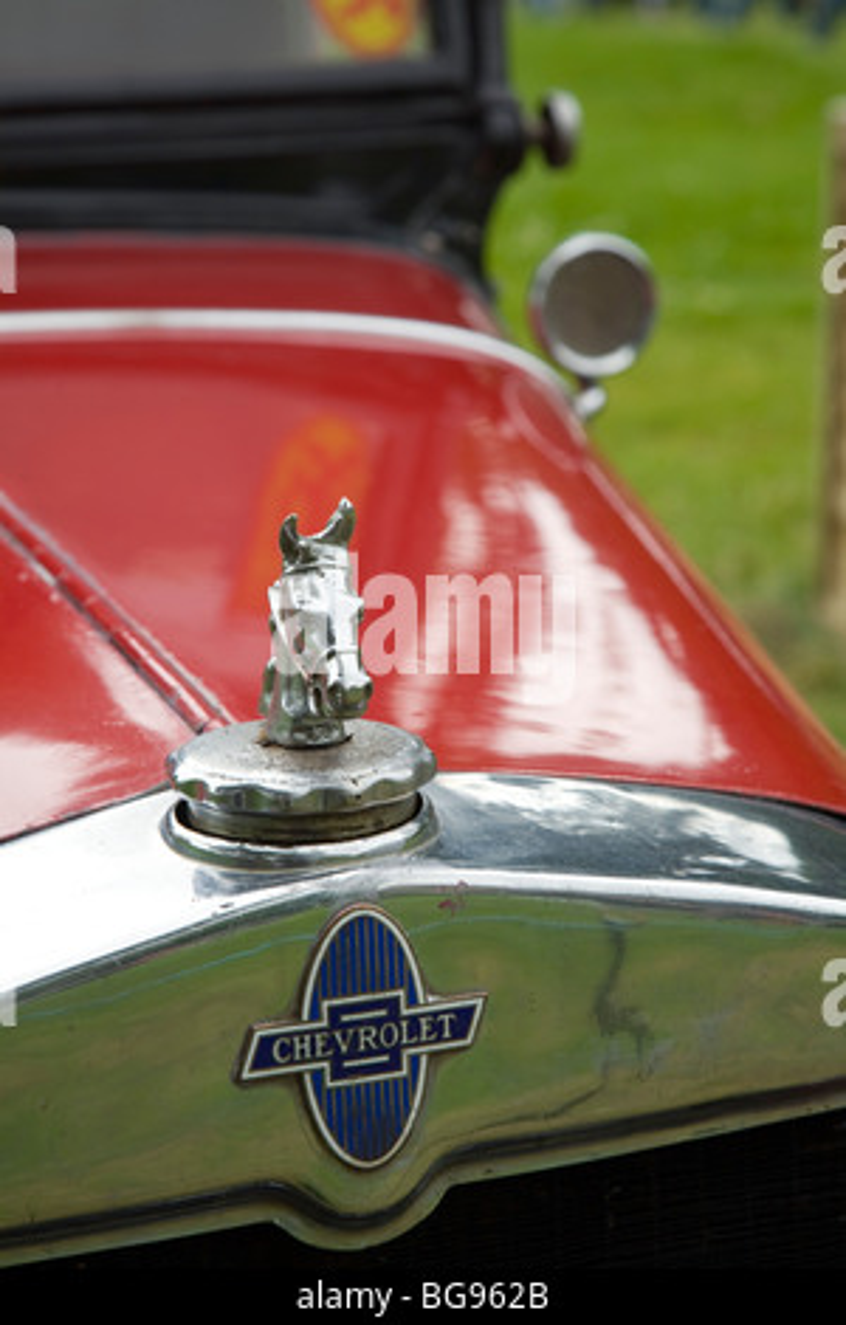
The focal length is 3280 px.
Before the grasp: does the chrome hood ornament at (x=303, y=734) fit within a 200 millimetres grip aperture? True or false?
true
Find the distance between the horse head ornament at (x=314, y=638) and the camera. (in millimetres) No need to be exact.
about 972 millimetres
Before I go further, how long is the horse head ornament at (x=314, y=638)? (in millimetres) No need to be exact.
about 73 millimetres
